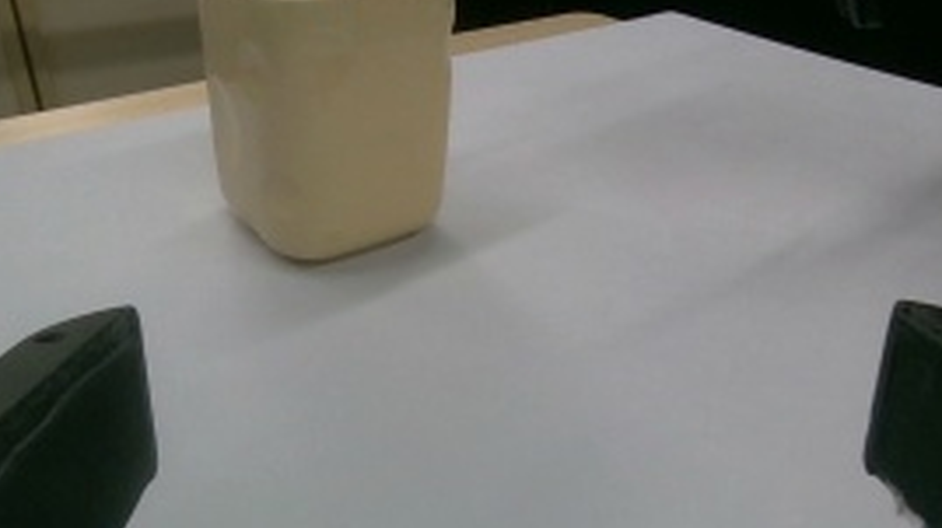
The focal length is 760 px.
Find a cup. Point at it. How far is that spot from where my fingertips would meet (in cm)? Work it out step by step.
Where the fingertips would meet: pixel (499, 333), depth ≈ 11.4 cm
Cup: pixel (330, 103), depth ≈ 27.5 cm
Forward = object depth - fingertip depth = 27.5 - 11.4 = 16.1 cm
Right of the fingertips ≈ -4.7 cm
Down from the fingertips ≈ -7.3 cm
Distance = √(forward² + right² + down²) = √(16.1² + (-4.7)² + (-7.3)²) = 18.3 cm
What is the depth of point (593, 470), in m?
0.231
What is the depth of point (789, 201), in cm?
38.9
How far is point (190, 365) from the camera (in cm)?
26.3
